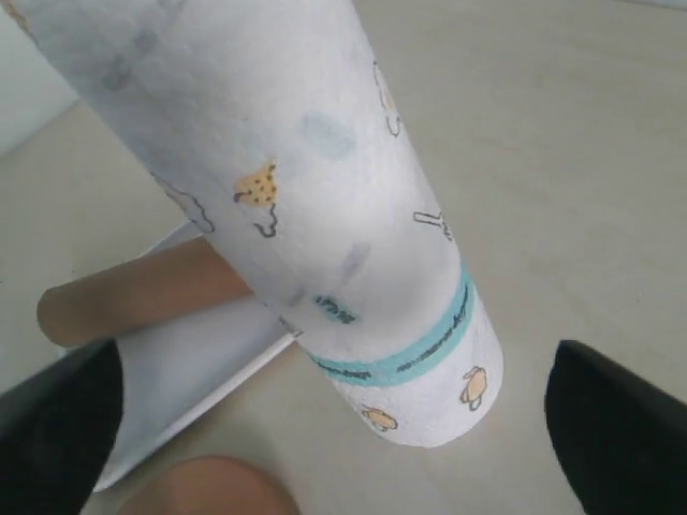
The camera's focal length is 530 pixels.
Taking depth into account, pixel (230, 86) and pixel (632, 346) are 223 millimeters apart.
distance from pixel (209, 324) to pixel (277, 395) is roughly 91 millimeters
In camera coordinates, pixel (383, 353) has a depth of 210 millimeters.
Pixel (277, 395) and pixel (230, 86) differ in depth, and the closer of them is pixel (230, 86).
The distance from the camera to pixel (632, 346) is 253 millimeters.
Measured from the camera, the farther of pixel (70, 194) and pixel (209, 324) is pixel (70, 194).
